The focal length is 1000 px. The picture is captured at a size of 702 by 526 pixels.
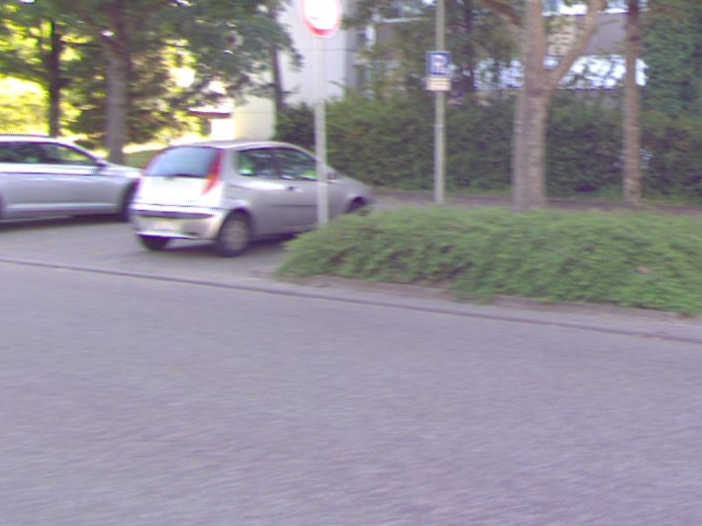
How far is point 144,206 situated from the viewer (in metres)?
13.6

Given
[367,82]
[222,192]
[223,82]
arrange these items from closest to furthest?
[222,192]
[367,82]
[223,82]

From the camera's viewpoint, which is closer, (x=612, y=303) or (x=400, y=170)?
(x=612, y=303)

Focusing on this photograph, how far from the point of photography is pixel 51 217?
722 inches

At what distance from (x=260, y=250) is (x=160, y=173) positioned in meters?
1.60

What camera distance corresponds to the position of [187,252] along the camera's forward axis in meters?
13.6

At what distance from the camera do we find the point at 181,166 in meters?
13.5

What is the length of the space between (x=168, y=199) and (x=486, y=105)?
1055 cm

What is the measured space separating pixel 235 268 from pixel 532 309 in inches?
164

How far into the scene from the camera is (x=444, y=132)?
71.9 feet

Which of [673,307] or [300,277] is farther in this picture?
[300,277]

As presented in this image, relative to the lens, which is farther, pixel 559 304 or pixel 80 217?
pixel 80 217

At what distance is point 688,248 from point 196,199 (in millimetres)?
6406

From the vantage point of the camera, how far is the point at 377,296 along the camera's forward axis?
10.2 m

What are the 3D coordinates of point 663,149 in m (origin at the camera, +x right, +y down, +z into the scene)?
(6.15, -2.10, 19.07)

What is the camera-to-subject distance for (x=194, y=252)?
13.6 meters

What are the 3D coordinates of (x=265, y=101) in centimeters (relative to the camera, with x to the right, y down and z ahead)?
(-410, -769, 5037)

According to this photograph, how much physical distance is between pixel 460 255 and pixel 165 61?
4148 centimetres

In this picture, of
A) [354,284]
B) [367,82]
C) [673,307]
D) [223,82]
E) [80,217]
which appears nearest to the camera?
[673,307]

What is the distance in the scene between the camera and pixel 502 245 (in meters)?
10.1

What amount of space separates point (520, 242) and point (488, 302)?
71 centimetres

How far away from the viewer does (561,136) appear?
66.4 ft

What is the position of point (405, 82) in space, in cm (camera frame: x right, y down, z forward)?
(130, -414, 2388)
